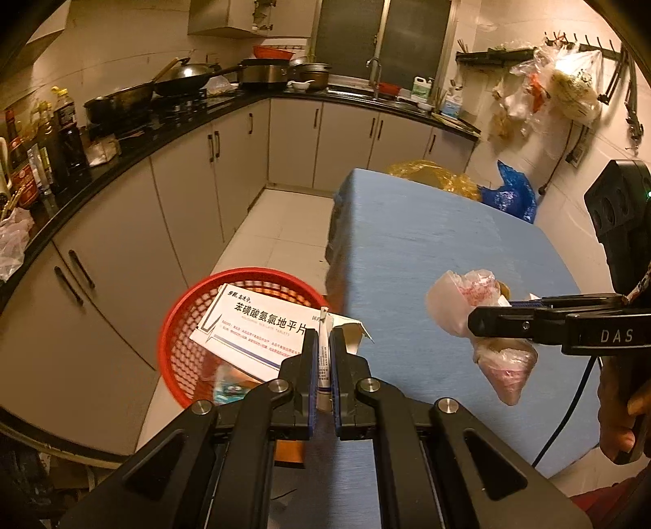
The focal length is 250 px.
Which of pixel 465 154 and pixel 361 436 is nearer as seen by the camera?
pixel 361 436

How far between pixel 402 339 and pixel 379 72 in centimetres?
206.9

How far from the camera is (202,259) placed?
3.537 feet

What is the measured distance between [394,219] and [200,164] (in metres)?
0.812

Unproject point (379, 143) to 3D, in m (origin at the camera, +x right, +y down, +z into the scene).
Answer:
(0.372, -0.845, 1.481)

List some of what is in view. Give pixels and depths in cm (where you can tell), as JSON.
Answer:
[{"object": "flattened white medicine box", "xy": [252, 330], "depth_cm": 14.3}, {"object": "blue table", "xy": [427, 236], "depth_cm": 44.2}, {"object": "red mesh basket", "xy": [179, 338]}, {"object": "bag", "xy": [468, 301], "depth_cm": 13.5}]

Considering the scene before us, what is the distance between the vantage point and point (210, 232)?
110.7 cm

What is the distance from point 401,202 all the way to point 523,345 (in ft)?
1.500

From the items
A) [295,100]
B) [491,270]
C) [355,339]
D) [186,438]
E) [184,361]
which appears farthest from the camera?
[295,100]

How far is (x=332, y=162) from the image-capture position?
1637mm

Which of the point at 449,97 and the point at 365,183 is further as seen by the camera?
the point at 449,97

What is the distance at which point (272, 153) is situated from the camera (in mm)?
1640

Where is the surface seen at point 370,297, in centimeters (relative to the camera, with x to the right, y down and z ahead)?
(6.1, 3.5, 32.0)

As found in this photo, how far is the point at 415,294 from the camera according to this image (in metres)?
0.335

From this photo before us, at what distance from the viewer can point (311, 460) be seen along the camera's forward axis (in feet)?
0.772

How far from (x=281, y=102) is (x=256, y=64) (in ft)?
1.091

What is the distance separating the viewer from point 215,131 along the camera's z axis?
34.47 inches

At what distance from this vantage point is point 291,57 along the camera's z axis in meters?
1.362
